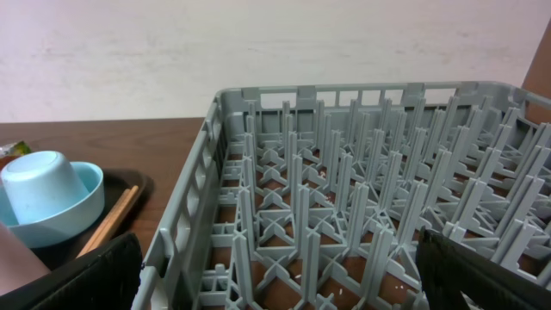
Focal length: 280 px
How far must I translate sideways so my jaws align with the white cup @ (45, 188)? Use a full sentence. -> Relative to the jaws, the side-to-side position of the white cup @ (45, 188) is 23.5 centimeters to the left.
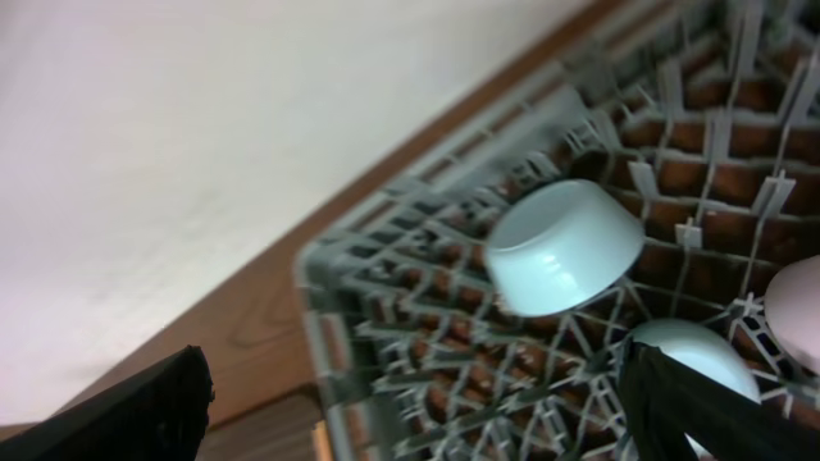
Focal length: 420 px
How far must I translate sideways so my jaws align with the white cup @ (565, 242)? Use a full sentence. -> Relative to the jaws, the side-to-side position of the white cup @ (565, 242) is 10.3 centimeters to the right.
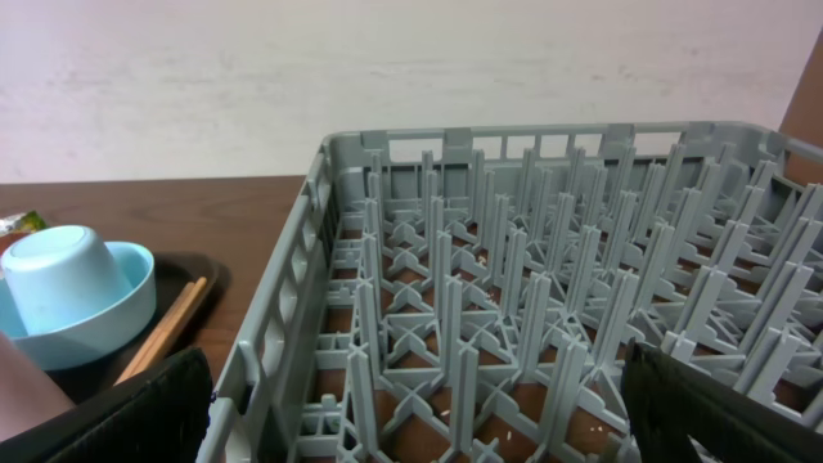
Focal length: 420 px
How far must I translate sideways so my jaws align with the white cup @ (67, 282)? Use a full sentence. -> Relative to the jaws, the side-to-side position of the white cup @ (67, 282) is 23.6 centimeters to the left.
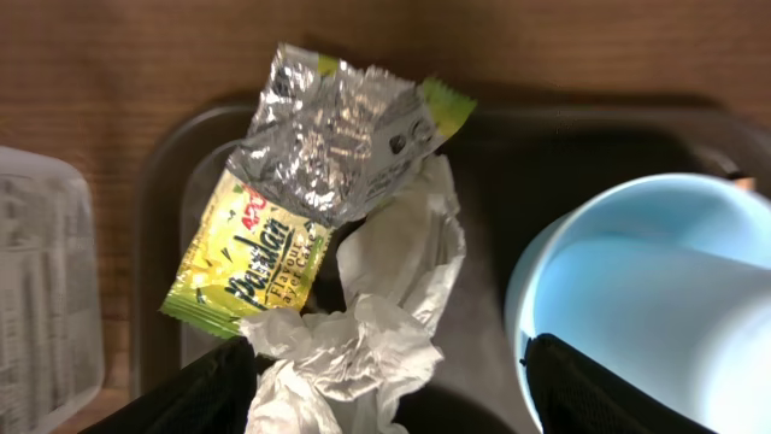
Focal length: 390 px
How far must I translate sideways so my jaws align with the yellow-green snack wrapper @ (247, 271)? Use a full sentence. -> Relative to the jaws, the side-to-side position of the yellow-green snack wrapper @ (247, 271) is 6.2 centimeters to the left.
